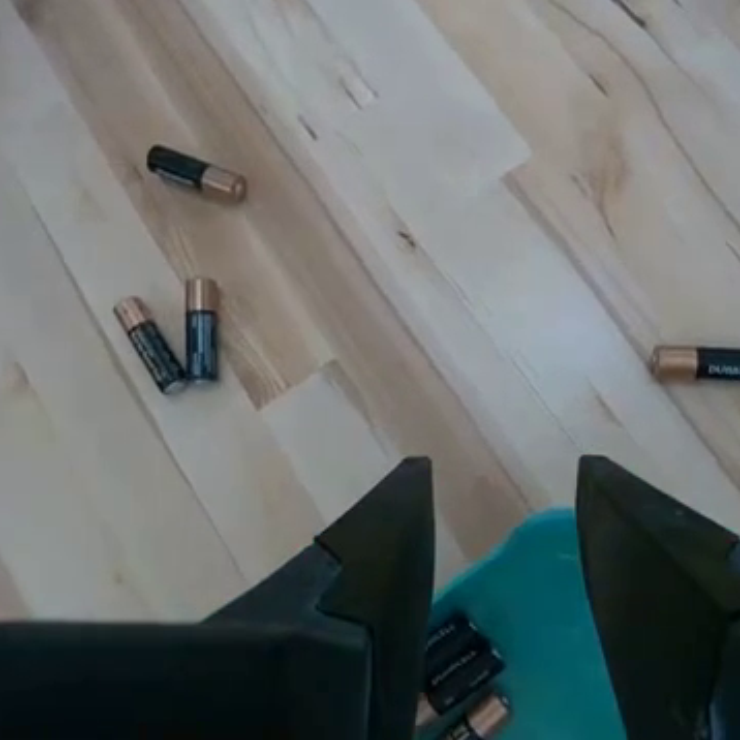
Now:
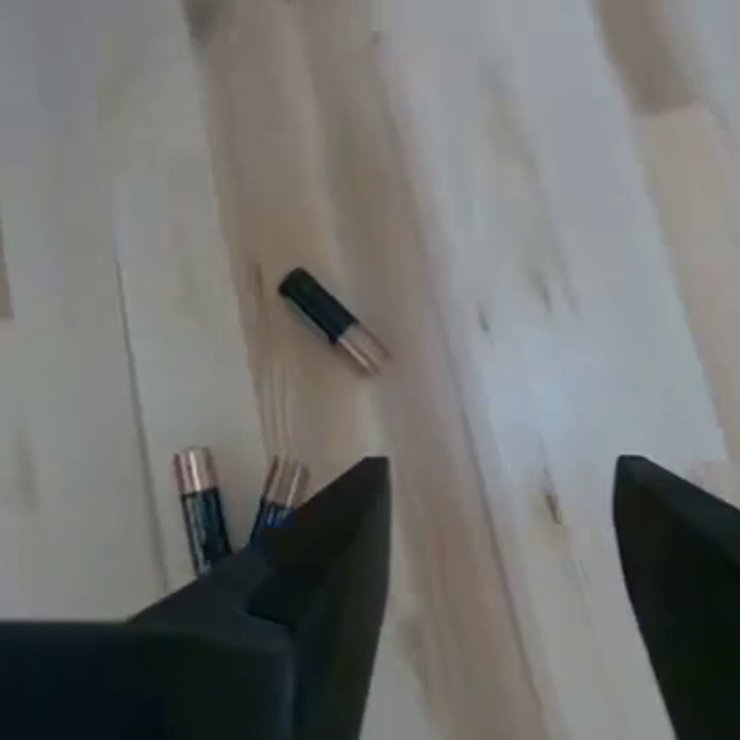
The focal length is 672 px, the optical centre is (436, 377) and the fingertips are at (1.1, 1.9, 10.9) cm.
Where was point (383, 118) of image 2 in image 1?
[186, 20]
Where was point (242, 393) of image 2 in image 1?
[150, 251]
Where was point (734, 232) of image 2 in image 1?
out of view
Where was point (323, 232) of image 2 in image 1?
[174, 120]
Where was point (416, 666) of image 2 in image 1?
[347, 394]
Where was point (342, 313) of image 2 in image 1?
[197, 162]
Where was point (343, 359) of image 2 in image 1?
[215, 199]
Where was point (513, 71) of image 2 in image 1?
out of view
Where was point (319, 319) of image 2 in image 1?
[182, 173]
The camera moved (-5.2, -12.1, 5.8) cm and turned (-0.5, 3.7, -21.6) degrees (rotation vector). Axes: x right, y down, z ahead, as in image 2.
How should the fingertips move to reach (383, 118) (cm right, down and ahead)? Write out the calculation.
In image 1: (186, 20)
Lens distortion: small
With the camera's turn undone = (186, 20) rotated by (0.5, -3.7, 21.6) degrees = (291, -72)
Shift in y = -72 − 118 = -190 px
Pixels from centre = -72 − 377 = -449 px
Depth = (focal length × move down − pixels from centre × move ahead) / shift = (672 × (-12.1) − (-449) × 5.8) / (-190) = (-8131.2 − (-2604.2)) / (-190) = -5527 / (-190) = 29.1 cm
Right of the camera = (x − centre x) × depth / focal length = (383 − 436) × 29.1 / 672 = -2.3 cm
Down from the camera = (y − centre y) × depth / focal length = (118 − 377) × 29.1 / 672 = -11.2 cm
From the fingertips = (right, down, depth) − fingertips = (-2.3, -11.2, 29.1) − (1.1, 1.9, 10.9) = (-3.4, -13.1, 18.2) cm
Between the fingers? no
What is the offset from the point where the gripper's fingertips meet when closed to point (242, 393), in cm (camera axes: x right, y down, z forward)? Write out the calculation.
In image 1: (150, 251)
Lens distortion: small
With the camera's turn undone = (150, 251) rotated by (0.5, -3.7, 21.6) degrees = (168, 134)
Shift in y = 134 − 393 = -259 px
Pixels from centre = 134 − 377 = -243 px
Depth = (focal length × move down − pixels from centre × move ahead) / shift = (672 × (-12.1) − (-243) × 5.8) / (-259) = (-8131.2 − (-1409.4)) / (-259) = -6721.8 / (-259) = 26.0 cm
Right of the camera = (x − centre x) × depth / focal length = (242 − 436) × 26.0 / 672 = -7.5 cm
Down from the camera = (y − centre y) × depth / focal length = (393 − 377) × 26.0 / 672 = 0.6 cm
From the fingertips = (right, down, depth) − fingertips = (-7.5, 0.6, 26.0) − (1.1, 1.9, 10.9) = (-8.6, -1.3, 15.1) cm
Between the fingers? no
